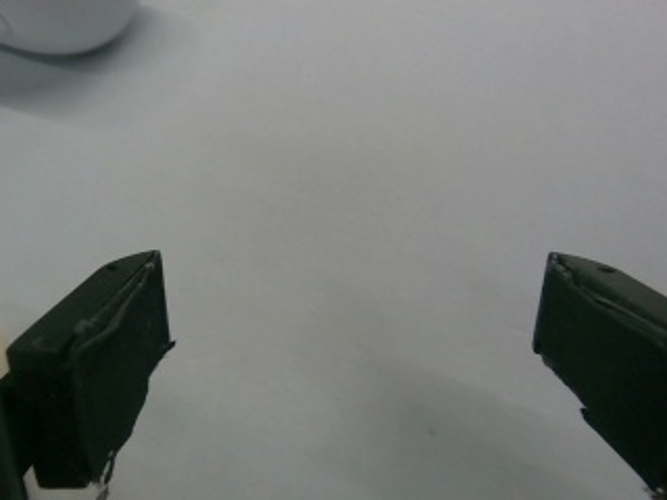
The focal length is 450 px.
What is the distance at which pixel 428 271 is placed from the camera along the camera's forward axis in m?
0.161

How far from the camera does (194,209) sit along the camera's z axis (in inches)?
6.73

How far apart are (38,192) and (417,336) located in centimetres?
15.5

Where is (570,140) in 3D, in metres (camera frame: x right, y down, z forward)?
(0.100, -0.046, 0.196)

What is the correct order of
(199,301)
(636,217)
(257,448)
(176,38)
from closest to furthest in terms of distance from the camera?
(257,448) → (199,301) → (636,217) → (176,38)

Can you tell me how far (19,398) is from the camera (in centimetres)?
6.0

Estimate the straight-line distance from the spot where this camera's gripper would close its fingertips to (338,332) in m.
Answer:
0.040

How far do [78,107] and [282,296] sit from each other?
134mm

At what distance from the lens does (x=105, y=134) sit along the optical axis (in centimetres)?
18.9

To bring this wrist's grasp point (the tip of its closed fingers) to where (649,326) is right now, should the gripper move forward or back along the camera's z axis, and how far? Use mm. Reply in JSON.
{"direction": "back", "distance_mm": 42}

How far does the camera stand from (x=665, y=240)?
171mm

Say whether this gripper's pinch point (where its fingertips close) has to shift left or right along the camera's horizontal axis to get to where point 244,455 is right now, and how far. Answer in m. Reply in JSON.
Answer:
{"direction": "left", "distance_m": 0.029}

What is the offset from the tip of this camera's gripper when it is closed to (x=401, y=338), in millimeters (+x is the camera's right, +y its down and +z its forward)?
(19, 20, 35)

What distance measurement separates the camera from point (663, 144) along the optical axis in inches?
7.72

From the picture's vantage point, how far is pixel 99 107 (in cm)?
19.8

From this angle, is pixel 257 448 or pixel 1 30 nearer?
pixel 257 448

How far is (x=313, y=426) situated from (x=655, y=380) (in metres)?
0.090

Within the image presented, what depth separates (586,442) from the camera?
0.441ft

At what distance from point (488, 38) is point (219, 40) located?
0.135m

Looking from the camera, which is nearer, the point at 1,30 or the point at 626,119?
the point at 1,30

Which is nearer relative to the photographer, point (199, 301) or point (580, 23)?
point (199, 301)

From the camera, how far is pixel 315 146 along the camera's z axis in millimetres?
189

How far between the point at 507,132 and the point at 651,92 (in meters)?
0.076

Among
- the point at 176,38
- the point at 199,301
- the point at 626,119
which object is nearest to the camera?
the point at 199,301

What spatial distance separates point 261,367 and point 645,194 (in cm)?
16.1

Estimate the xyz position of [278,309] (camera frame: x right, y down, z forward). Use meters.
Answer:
(-0.019, 0.020, 0.151)

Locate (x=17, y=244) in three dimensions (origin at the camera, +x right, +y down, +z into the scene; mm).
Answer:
(-117, -2, 161)
